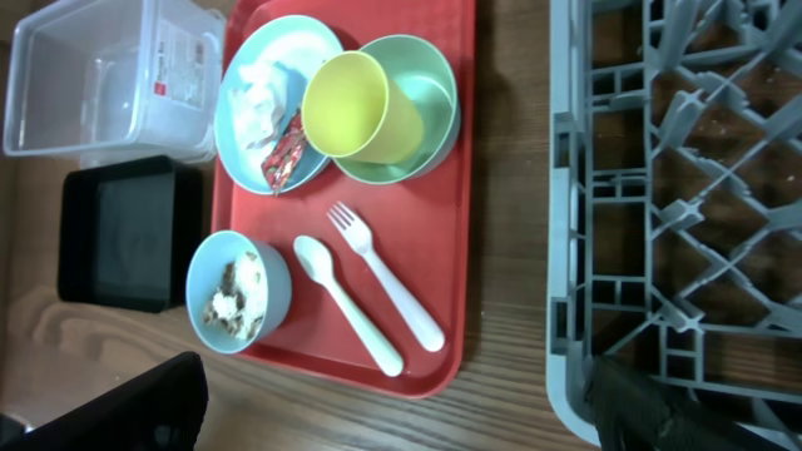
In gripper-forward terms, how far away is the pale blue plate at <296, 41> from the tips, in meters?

0.393 m.

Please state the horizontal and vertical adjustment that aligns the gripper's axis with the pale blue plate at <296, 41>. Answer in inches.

Go 4.3 in to the left and 2.7 in up.

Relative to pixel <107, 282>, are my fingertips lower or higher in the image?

In the image, the fingertips appear lower than pixel <107, 282>.

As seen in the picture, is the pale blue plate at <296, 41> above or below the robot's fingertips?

In the picture, the pale blue plate at <296, 41> is above the robot's fingertips.

